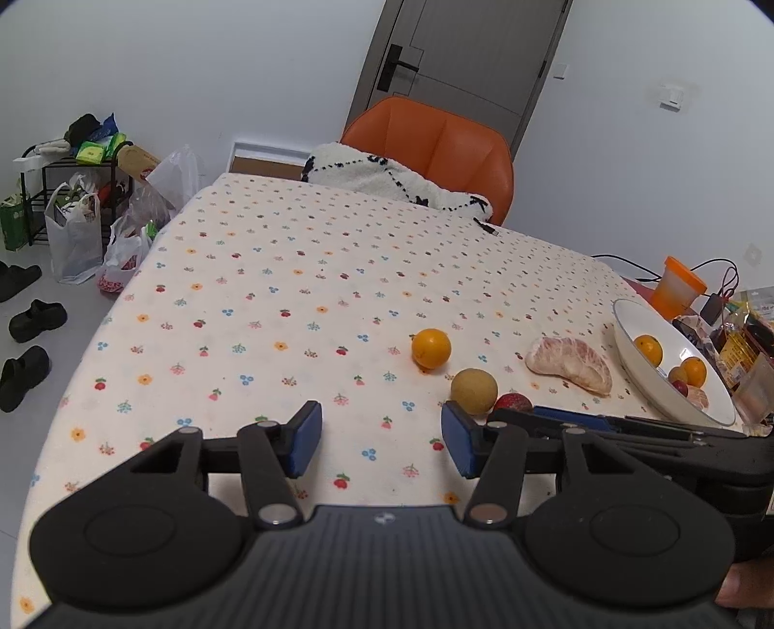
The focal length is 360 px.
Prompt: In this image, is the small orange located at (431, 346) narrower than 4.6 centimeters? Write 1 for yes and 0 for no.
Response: 1

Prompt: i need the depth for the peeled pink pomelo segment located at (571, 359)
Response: 26.5 centimeters

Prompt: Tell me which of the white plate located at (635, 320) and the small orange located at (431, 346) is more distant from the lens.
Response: The white plate

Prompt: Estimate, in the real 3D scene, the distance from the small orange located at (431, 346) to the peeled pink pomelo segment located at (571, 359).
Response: 13.4 centimeters

